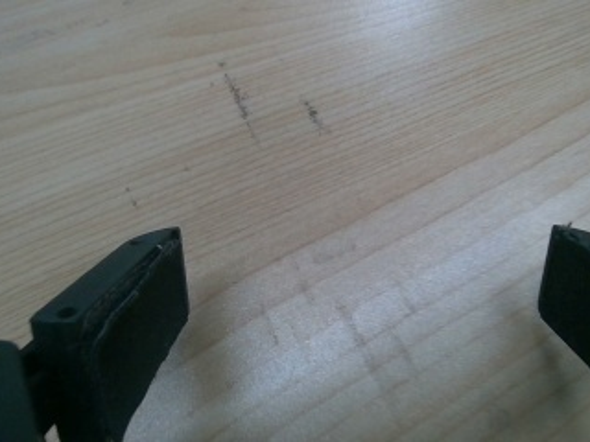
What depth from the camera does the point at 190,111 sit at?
140mm

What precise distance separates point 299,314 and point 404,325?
0.089ft

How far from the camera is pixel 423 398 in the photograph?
9.2 cm

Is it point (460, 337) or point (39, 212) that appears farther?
point (39, 212)

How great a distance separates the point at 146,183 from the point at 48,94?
0.194 feet

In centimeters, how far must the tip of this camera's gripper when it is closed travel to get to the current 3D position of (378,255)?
0.8

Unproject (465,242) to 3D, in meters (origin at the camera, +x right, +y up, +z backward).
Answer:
(0.048, -0.006, -0.109)

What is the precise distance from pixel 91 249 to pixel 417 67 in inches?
4.82

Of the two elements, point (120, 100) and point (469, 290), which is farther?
point (120, 100)

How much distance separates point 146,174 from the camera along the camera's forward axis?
130mm

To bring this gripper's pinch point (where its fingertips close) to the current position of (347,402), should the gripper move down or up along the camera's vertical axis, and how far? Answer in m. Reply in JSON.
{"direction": "down", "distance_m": 0.036}

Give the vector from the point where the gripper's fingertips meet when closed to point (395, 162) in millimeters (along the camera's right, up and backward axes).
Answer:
(15, 26, -10)

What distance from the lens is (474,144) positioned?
12.3 cm

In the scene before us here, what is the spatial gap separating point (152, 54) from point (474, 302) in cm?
14.2

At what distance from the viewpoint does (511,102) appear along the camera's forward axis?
0.13 m

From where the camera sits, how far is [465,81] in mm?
135

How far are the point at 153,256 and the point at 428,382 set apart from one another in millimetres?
69

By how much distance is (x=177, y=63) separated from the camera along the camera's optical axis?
0.15 metres

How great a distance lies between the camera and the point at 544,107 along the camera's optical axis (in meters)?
0.13

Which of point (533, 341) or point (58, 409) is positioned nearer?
point (58, 409)

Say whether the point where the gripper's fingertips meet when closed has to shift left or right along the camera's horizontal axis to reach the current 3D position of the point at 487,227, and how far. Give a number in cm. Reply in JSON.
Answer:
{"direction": "right", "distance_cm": 3.8}

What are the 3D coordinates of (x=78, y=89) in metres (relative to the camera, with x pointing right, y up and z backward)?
(-0.079, 0.048, -0.150)

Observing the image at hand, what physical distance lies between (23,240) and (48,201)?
1.4 centimetres

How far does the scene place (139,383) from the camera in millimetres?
72

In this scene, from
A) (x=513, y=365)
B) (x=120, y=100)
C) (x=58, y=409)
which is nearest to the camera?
(x=58, y=409)

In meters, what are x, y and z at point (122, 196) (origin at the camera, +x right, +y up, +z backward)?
(-0.053, 0.008, -0.127)

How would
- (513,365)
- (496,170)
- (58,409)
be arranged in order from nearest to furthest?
(58,409) → (513,365) → (496,170)
